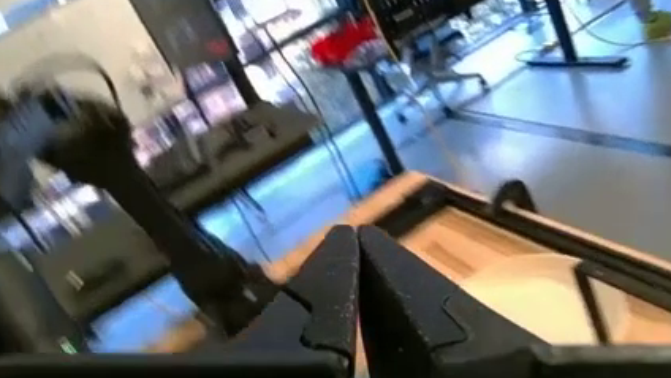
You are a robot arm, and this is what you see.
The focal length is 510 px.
1. Estimate how far the surface at column 613, row 190 lies from the surface at column 434, row 309 in the physical scene.
Around 7.6 ft.
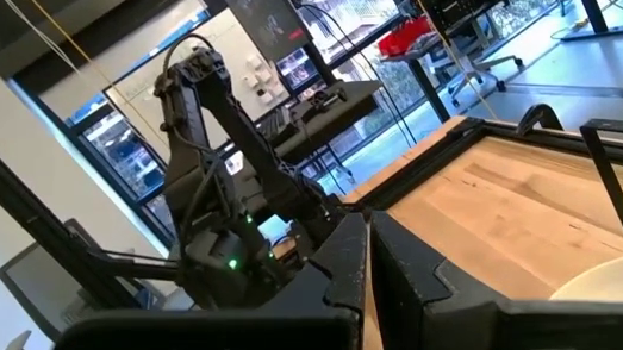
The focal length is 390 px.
2. Estimate how far the surface at column 402, row 252 lies from the surface at column 484, row 23 in the physical scene.
Around 12.7 ft.
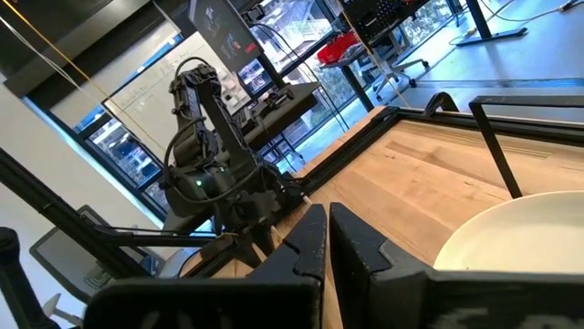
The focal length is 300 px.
3. Estimate how far the surface at column 101, row 285 lies from the surface at column 136, row 24 in the physical scene.
Around 8.1 ft.
